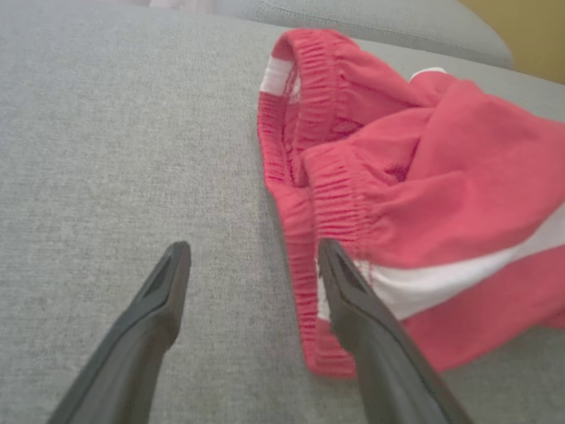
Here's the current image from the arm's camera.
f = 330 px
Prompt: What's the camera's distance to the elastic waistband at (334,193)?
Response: 112 mm

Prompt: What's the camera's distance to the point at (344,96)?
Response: 156 mm

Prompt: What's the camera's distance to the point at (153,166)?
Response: 161 mm

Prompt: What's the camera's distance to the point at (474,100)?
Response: 127 mm

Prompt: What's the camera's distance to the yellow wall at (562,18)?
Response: 643 mm

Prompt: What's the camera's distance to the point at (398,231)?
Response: 106 mm

